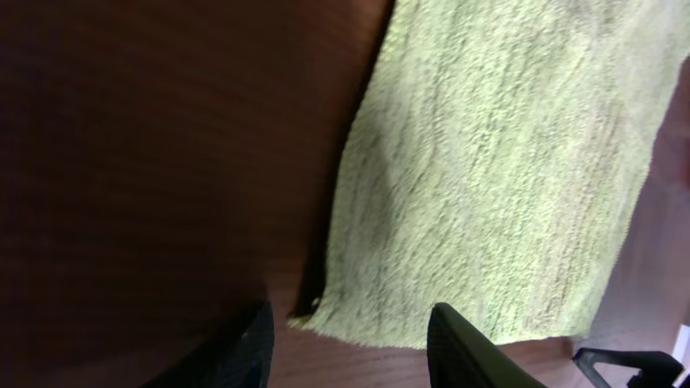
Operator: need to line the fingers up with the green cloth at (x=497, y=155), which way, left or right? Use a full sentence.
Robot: With the gripper as reference, the green cloth sits to the right.
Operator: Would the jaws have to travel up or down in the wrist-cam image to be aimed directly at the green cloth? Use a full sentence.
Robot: In the wrist camera frame, the gripper points at the green cloth by going up.
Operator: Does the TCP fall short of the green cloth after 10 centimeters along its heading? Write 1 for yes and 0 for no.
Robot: 0
